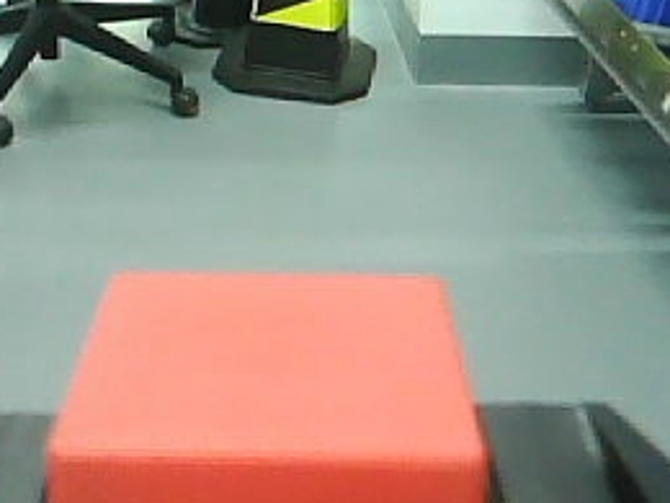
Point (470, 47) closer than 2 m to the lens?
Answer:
no
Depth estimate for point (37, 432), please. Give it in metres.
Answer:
Roughly 0.10 m from the viewpoint.
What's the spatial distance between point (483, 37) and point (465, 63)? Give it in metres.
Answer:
About 0.07 m.
